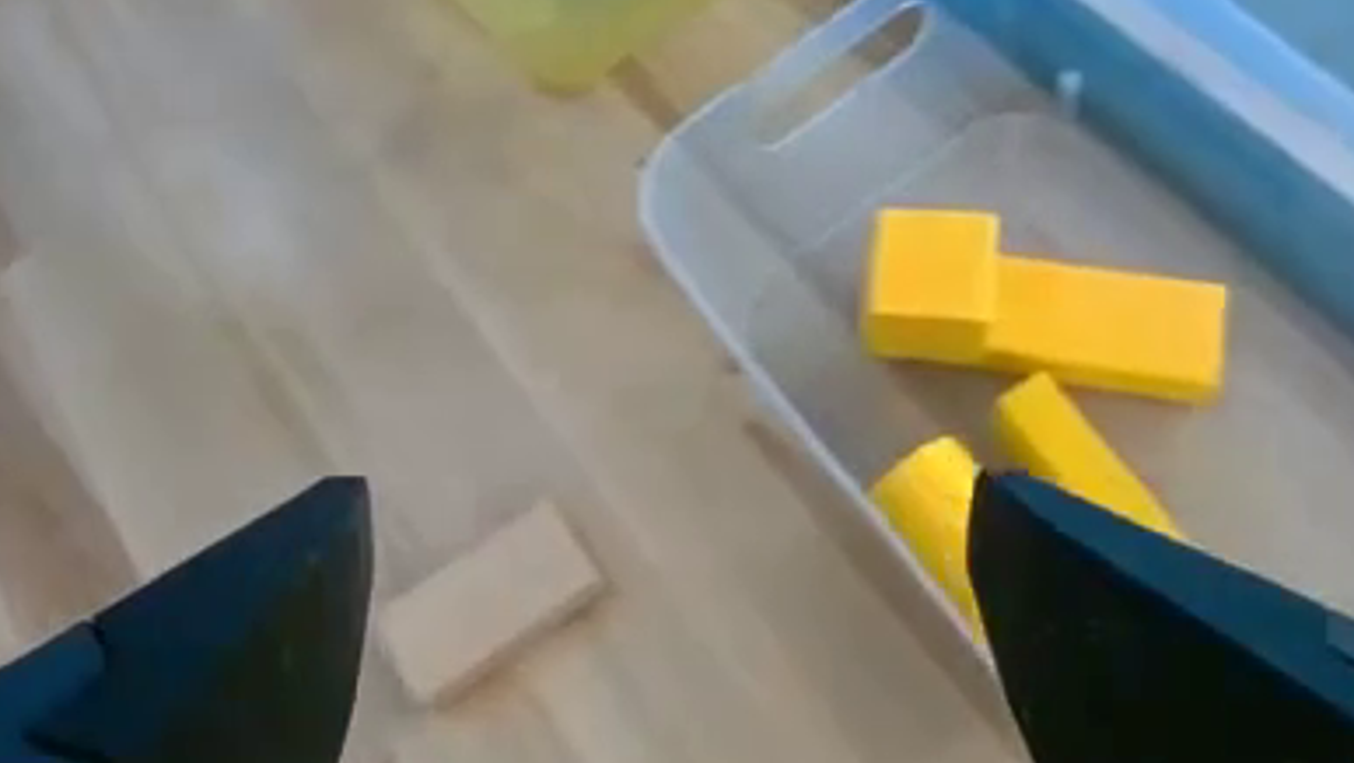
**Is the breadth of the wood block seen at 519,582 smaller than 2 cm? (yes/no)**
no

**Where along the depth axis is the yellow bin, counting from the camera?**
36.3 cm

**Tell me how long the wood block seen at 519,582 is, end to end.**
6.1 cm

